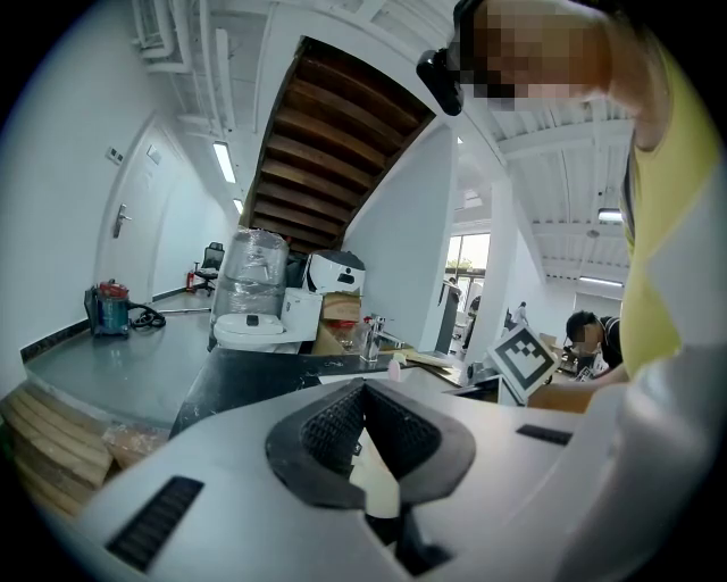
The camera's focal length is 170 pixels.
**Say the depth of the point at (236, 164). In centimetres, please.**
approx. 232 cm

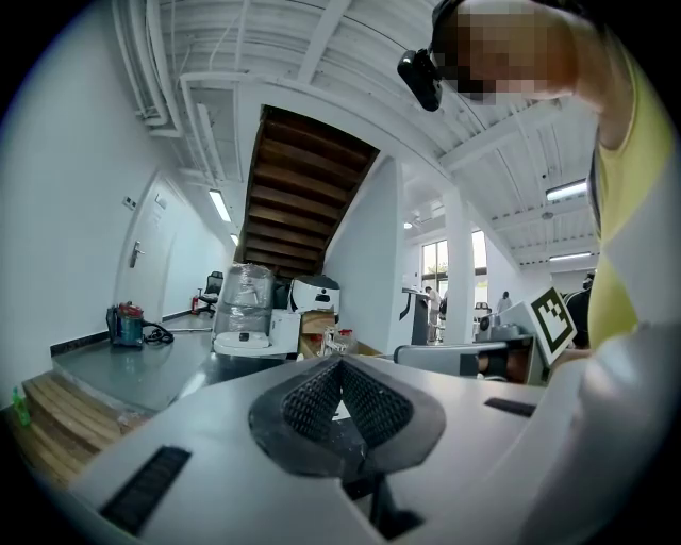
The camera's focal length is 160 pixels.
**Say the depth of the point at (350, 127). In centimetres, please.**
approx. 116 cm

